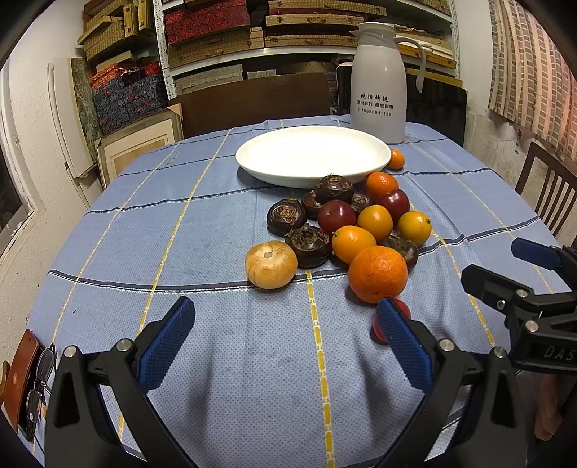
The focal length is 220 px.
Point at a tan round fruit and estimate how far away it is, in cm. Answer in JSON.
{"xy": [271, 262], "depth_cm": 17.3}
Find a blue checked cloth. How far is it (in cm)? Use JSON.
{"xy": [247, 394], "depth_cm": 12.2}
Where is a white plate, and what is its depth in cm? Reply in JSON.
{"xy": [293, 156], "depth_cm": 38.4}
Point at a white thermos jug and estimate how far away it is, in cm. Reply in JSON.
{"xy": [379, 78], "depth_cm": 34.8}
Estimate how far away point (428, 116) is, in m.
1.293
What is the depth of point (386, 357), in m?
0.130
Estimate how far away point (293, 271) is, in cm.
17.9
